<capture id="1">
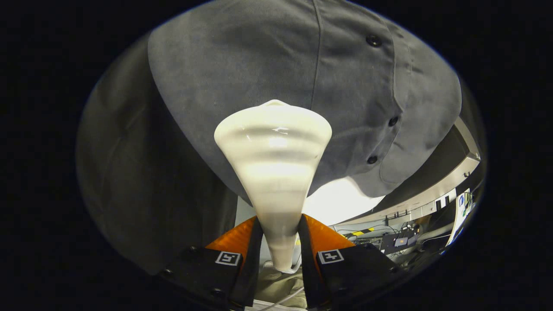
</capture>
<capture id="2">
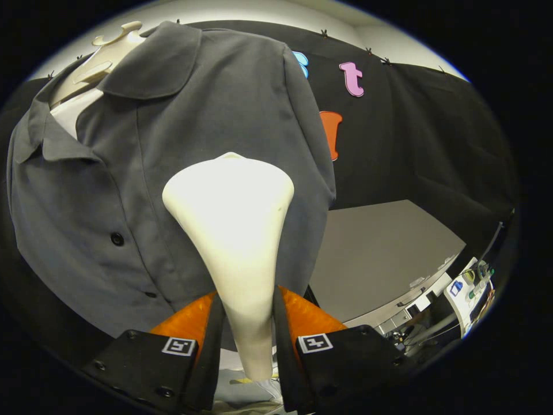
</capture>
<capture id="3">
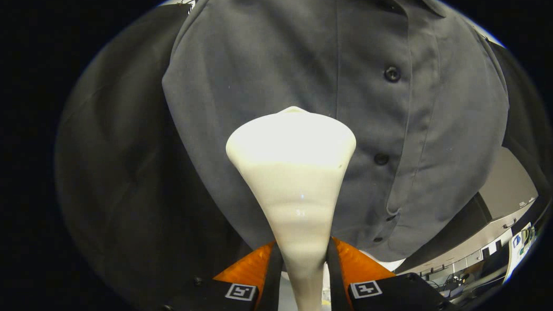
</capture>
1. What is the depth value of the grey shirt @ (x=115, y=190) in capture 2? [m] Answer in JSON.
{"value_m": 0.128}
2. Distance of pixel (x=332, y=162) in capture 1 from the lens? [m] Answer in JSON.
{"value_m": 0.162}
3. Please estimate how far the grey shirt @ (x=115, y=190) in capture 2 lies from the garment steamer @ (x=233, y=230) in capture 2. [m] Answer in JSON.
{"value_m": 0.128}
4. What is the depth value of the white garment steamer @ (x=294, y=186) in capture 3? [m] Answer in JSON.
{"value_m": 0.111}
